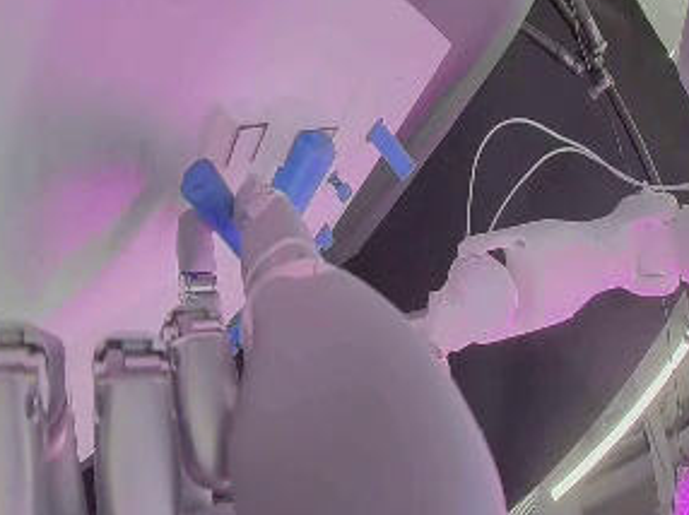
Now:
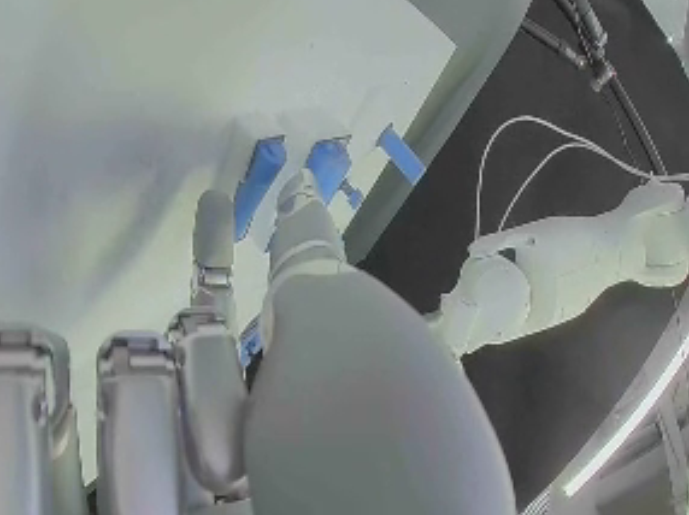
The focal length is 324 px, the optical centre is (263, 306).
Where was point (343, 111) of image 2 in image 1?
[330, 102]
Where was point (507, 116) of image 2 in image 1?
[502, 118]
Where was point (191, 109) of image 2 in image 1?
[181, 100]
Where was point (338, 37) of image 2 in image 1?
[330, 32]
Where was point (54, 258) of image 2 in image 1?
[42, 246]
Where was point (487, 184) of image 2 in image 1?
[479, 183]
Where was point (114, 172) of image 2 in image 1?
[103, 161]
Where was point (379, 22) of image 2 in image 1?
[372, 19]
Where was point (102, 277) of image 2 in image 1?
[90, 266]
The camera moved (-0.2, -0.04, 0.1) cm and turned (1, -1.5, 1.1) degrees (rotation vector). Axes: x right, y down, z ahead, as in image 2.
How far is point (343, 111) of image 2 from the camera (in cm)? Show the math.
In image 1: (330, 102)
Lens distortion: too large to triangulate
Estimated depth ≈ 18.3 cm
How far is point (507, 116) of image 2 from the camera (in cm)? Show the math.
In image 1: (502, 118)
Lens distortion: too large to triangulate
Estimated depth ≈ 51.6 cm
